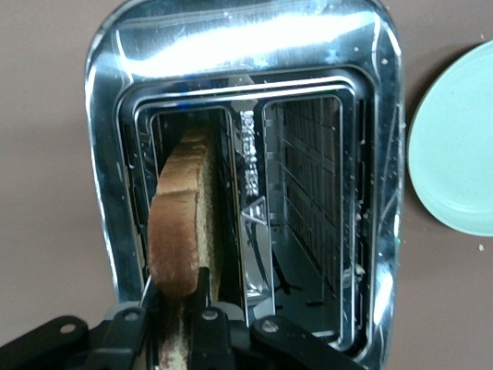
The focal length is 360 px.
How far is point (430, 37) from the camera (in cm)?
33.6
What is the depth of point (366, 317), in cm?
19.4
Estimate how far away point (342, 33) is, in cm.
15.5
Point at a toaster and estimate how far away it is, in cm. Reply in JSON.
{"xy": [283, 61], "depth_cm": 15.6}
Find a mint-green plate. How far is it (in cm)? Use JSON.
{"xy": [451, 132], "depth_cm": 35.2}
